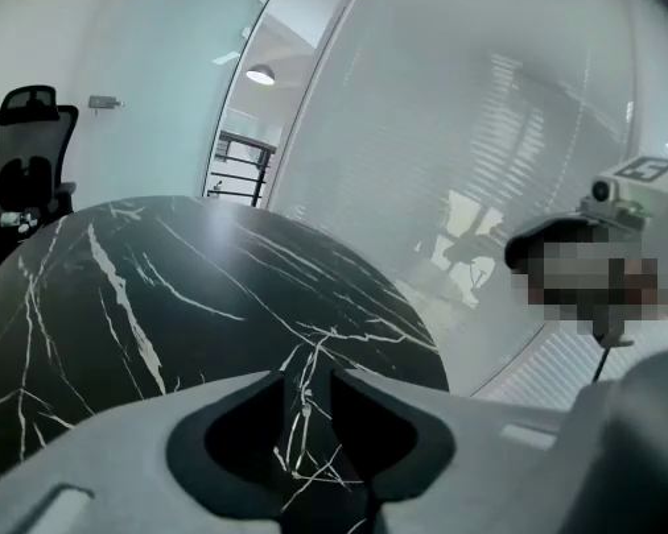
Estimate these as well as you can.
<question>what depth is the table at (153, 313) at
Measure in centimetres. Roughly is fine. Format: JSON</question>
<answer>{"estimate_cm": 18}</answer>
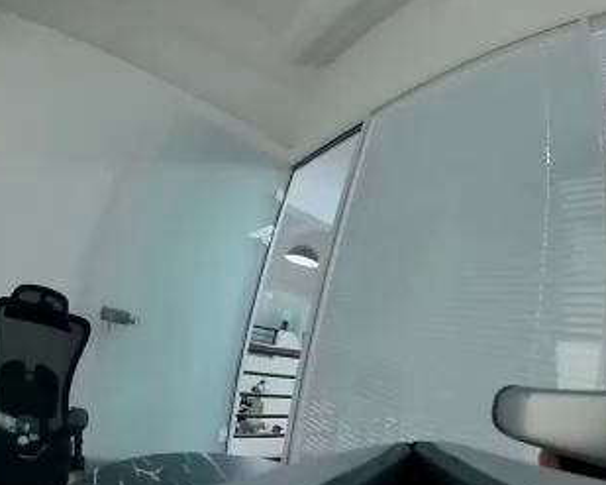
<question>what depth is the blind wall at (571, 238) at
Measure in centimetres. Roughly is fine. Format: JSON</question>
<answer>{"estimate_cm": 50}</answer>
